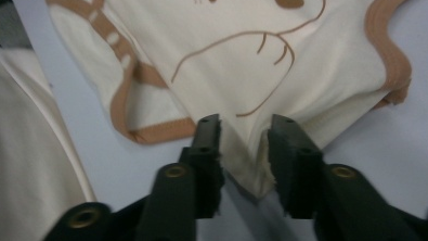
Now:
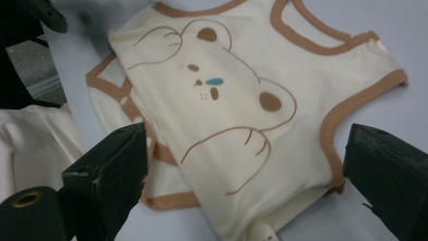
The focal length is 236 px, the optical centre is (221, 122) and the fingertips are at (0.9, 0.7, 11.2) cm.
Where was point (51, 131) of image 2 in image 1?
[11, 71]
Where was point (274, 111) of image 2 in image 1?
[295, 8]
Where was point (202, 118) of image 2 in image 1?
[196, 25]
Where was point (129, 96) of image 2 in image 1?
[100, 10]
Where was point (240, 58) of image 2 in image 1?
out of view
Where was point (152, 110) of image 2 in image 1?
[130, 22]
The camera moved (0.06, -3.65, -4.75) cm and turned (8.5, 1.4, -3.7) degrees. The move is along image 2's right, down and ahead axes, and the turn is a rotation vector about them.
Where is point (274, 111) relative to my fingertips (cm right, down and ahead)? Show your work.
Same point in image 1: (295, 8)
Lens distortion: small
Without the rotation = (295, 8) rotated by (-8.5, -1.4, 3.7) degrees = (290, 54)
Disparity in y = 54 - 111 = -57 px
Pixels from centre = 54 - 122 = -68 px
Depth = (focal length * move down - pixels from centre * move ahead) / disparity = (236 * (-3.65) - (-68) * (-4.75)) / (-57) = (-861.4 - 323) / (-57) = -1184.4 / (-57) = 20.8 cm
Right of the camera = (x - centre x) * depth / focal length = (274 - 221) * 20.8 / 236 = 4.7 cm
Down from the camera = (y - centre y) * depth / focal length = (111 - 122) * 20.8 / 236 = -1.0 cm
From the fingertips = (right, down, depth) - fingertips = (4.7, -1.0, 20.8) - (0.9, 0.7, 11.2) = (3.8, -1.7, 9.6) cm
Between the fingers? no
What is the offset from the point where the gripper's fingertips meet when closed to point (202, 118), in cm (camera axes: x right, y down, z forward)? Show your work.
Same point in image 1: (196, 25)
Lens distortion: small
Without the rotation = (196, 25) rotated by (-8.5, -1.4, 3.7) degrees = (196, 62)
Disparity in y = 62 - 118 = -56 px
Pixels from centre = 62 - 122 = -60 px
Depth = (focal length * move down - pixels from centre * move ahead) / disparity = (236 * (-3.65) - (-60) * (-4.75)) / (-56) = (-861.4 - 285) / (-56) = -1146.4 / (-56) = 20.5 cm
Right of the camera = (x - centre x) * depth / focal length = (202 - 221) * 20.5 / 236 = -1.7 cm
Down from the camera = (y - centre y) * depth / focal length = (118 - 122) * 20.5 / 236 = -0.3 cm
From the fingertips = (right, down, depth) - fingertips = (-1.7, -0.3, 20.5) - (0.9, 0.7, 11.2) = (-2.6, -1.0, 9.3) cm
Between the fingers? no
